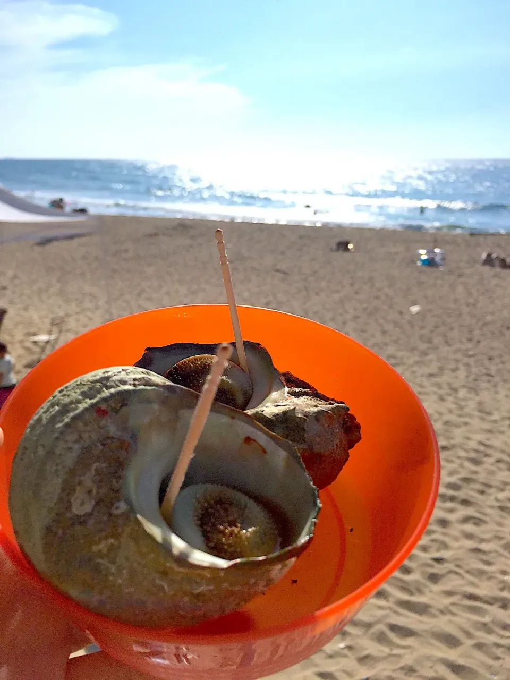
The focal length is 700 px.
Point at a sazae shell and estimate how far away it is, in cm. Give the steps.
Position in the image: (121, 497)
Endpoints: (15, 464), (308, 541)
Size in pixels = sqrt((308 - 15)^2 + (541 - 464)^2) = 303 px
True size: about 8.1 cm
Distance from the camera = focal length * true size / size in pixels = 700 * 8.1 / 303 = 18.7 cm
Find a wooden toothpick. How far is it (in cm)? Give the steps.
Position in the image: (196, 430)
Endpoints: (163, 518), (226, 344)
Size in pixels = sqrt((226 - 163)^2 + (518 - 344)^2) = 185 px
True size: about 4.5 cm
Distance from the camera = focal length * true size / size in pixels = 700 * 4.5 / 185 = 17.0 cm
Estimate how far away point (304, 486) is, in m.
0.204
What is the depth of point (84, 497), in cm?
18.2
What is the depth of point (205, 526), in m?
0.199
